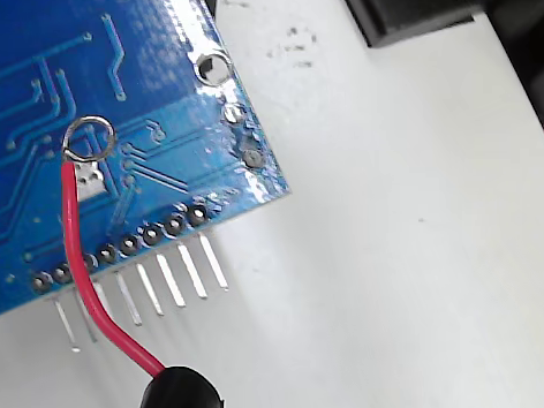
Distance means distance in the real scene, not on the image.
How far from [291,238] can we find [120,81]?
9.7cm

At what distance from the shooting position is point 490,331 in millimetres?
258

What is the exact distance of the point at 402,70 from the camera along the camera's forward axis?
0.882 ft

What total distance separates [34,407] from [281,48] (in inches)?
5.61

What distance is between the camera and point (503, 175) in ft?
0.88

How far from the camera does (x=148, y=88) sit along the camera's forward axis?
0.17 meters

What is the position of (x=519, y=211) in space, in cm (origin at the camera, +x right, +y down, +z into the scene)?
(8.6, 0.2, 26.7)

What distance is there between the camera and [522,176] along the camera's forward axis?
0.884 ft

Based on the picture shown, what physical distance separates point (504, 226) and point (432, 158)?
0.04m

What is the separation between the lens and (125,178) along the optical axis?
17.1cm

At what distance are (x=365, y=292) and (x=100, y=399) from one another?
0.298 feet

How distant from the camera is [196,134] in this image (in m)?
0.17

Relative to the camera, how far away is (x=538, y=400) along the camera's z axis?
0.842 ft

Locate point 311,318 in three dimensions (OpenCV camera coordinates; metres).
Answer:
(0.012, 0.036, 0.249)

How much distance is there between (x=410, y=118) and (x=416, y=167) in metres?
0.02

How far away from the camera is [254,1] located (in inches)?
10.41

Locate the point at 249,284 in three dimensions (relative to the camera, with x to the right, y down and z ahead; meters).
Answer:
(-0.007, 0.025, 0.248)

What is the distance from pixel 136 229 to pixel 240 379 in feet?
0.29
